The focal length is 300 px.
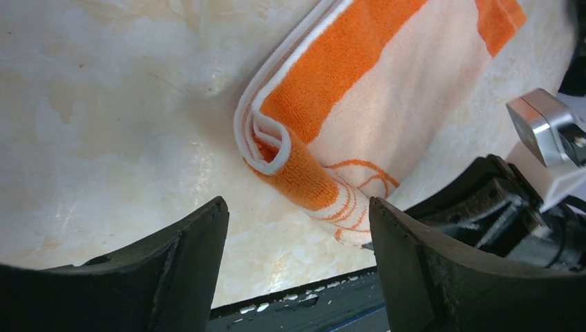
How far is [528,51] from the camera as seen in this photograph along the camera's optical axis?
1.487 feet

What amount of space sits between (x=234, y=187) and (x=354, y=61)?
12.2 cm

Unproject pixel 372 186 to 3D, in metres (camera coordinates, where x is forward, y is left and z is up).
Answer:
(0.278, -0.069, -0.019)

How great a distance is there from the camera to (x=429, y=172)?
0.377m

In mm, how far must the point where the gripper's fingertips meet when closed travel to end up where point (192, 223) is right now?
57

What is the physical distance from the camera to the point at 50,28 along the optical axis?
0.418 ft

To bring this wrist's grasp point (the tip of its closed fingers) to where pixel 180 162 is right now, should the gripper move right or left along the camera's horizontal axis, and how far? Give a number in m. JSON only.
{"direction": "left", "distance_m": 0.071}

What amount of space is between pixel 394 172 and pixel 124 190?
243 mm

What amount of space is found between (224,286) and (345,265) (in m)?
0.146

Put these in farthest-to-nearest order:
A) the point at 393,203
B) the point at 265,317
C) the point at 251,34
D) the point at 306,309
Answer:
the point at 393,203
the point at 306,309
the point at 265,317
the point at 251,34

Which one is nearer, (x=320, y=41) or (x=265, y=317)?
(x=320, y=41)

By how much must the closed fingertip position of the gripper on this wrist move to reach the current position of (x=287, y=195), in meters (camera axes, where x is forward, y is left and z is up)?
(0.029, 0.006, 0.002)

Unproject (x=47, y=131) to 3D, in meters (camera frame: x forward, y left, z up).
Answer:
(0.138, 0.117, 0.016)

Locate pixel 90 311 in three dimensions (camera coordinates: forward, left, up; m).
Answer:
(0.055, 0.038, -0.027)

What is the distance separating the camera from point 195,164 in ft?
0.612

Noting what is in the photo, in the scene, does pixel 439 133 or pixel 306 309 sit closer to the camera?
pixel 306 309

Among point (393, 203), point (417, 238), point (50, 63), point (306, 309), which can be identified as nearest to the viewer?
point (417, 238)

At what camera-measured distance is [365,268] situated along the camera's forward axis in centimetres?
35.4

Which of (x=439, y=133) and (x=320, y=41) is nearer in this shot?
(x=320, y=41)

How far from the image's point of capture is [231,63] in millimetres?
180

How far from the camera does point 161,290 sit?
78mm

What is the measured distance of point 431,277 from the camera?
81mm

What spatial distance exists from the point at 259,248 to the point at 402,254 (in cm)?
15.8

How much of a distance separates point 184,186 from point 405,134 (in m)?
0.219

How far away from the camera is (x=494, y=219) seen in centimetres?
21.6

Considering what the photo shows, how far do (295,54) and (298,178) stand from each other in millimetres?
78

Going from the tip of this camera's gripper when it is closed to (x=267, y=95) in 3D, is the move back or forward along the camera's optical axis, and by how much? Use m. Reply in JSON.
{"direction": "forward", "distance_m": 0.033}
